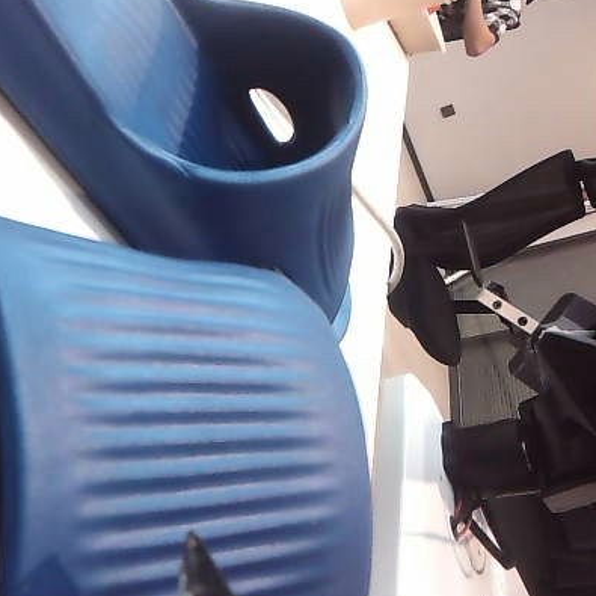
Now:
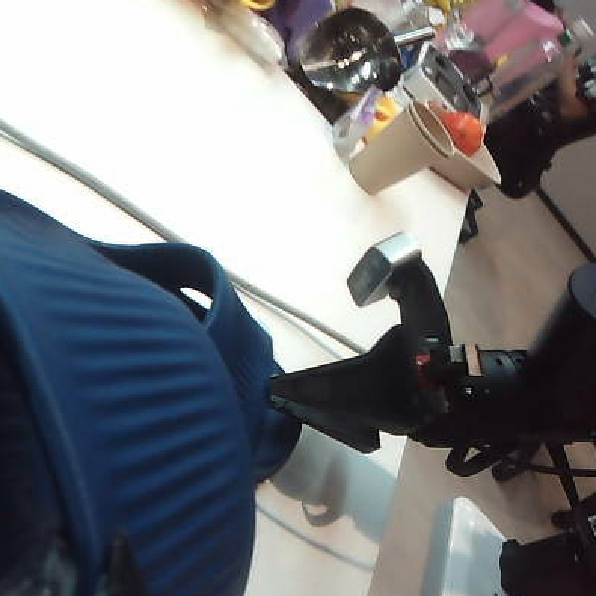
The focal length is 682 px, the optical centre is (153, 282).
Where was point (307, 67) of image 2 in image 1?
out of view
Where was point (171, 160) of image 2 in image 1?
out of view
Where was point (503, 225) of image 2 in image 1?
hidden
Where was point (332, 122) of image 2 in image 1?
out of view
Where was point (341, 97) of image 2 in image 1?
out of view
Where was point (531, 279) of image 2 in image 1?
hidden
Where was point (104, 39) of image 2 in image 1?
out of view
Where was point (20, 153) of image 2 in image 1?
out of view
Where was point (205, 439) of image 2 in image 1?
moved
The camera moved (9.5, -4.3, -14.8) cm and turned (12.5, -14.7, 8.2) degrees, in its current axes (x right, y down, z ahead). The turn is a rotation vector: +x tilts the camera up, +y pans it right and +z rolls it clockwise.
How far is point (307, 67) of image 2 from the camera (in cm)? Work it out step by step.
Same point in image 1: out of view, so can't triangulate
Depth: about 83.3 cm
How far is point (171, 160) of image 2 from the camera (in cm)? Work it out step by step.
Same point in image 1: out of view, so can't triangulate
Depth: about 59.2 cm
